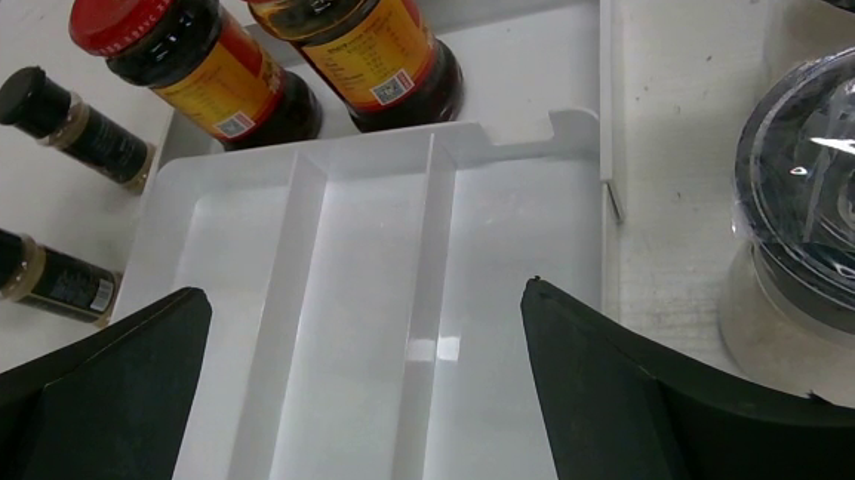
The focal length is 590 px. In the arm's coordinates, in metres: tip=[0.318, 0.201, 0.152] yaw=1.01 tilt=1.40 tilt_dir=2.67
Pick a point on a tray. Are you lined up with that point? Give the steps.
Tray: at (366, 431)
Going straight down, the gripper lands at: (510, 394)
Error right in the image ≈ -0.069 m
Error up in the image ≈ -0.009 m
Image right, in the arm's axes = (cos(yaw), sin(yaw)) = (cos(1.01), sin(1.01)) = (0.532, 0.847)
Image up, in the arm's axes = (-sin(yaw), cos(yaw)) = (-0.847, 0.532)
Move = error right · image right + error up · image up = -0.069 · (0.532, 0.847) + (-0.009) · (-0.847, 0.532) = (-0.029, -0.063) m
Goal = tip + move = (0.318, 0.201) + (-0.029, -0.063) = (0.289, 0.138) m
Length of the move = √((-0.029)² + (-0.063)²) = 0.069 m
Lined up (within 0.02 m)? 0.069 ≥ 0.02, so no
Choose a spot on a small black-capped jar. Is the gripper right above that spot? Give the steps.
Small black-capped jar: at (33, 104)
Going straight down, the gripper lands at: (510, 394)
Error right in the image ≈ -0.237 m
Error up in the image ≈ 0.175 m
Image right, in the arm's axes = (cos(yaw), sin(yaw)) = (cos(1.01), sin(1.01)) = (0.532, 0.847)
Image up, in the arm's axes = (-sin(yaw), cos(yaw)) = (-0.847, 0.532)
Move = error right · image right + error up · image up = -0.237 · (0.532, 0.847) + 0.175 · (-0.847, 0.532) = (-0.274, -0.108) m
Goal = tip + move = (0.318, 0.201) + (-0.274, -0.108) = (0.044, 0.093) m
Length of the move = √((-0.274)² + (-0.108)²) = 0.295 m
Lined up (within 0.02 m)? 0.295 ≥ 0.02, so no
